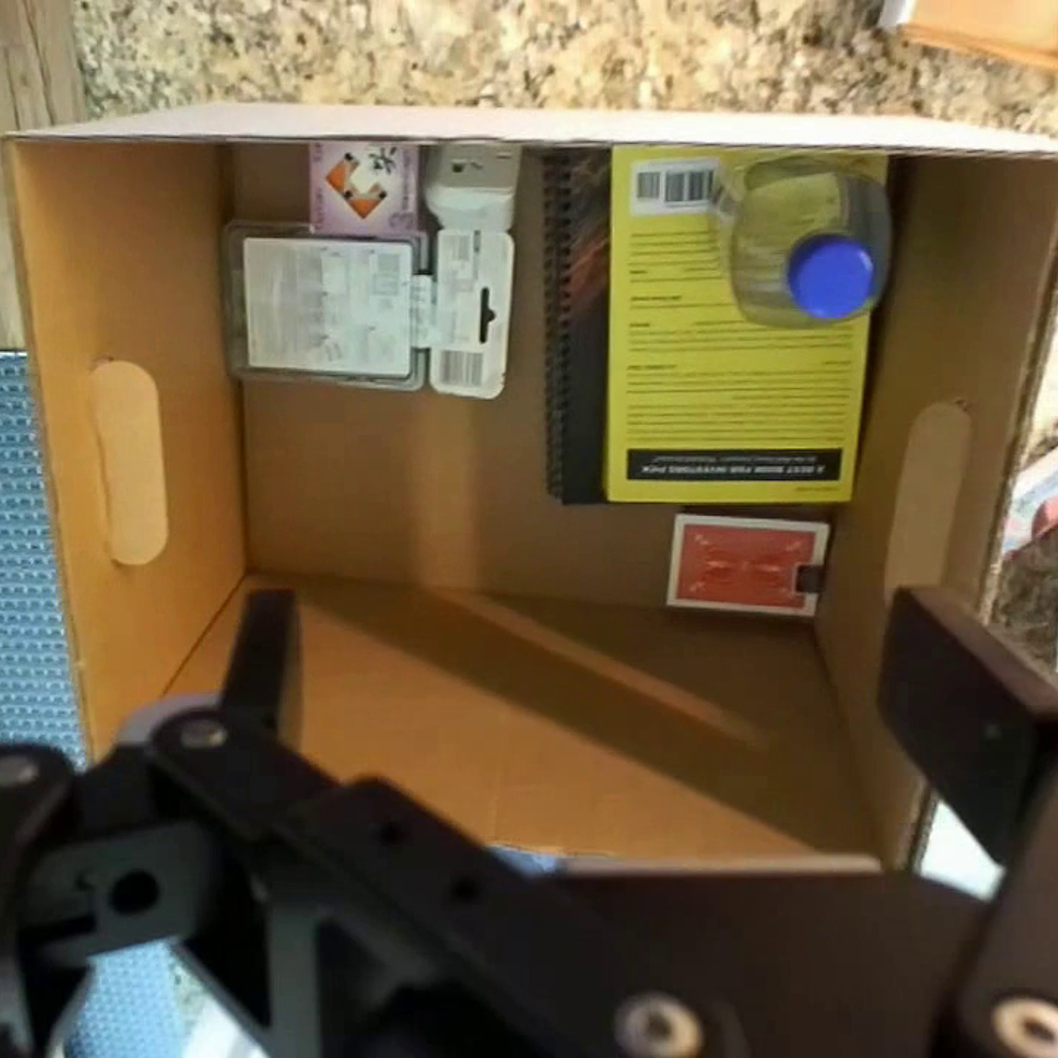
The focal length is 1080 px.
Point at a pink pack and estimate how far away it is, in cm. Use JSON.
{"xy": [366, 185], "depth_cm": 58.2}
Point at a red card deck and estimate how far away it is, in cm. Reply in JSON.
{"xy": [742, 562], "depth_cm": 68.0}
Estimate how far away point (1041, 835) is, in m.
0.09
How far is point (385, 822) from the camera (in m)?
0.09
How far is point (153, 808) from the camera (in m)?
0.11
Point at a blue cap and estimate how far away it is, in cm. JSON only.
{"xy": [828, 275], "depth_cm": 40.9}
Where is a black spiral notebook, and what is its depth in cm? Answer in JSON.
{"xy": [576, 338], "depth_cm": 64.7}
